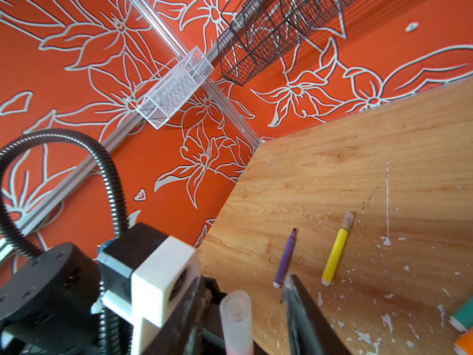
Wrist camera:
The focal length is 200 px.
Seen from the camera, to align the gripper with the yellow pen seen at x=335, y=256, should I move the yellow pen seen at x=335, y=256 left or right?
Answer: left
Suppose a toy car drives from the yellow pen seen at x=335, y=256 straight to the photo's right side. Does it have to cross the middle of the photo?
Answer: no
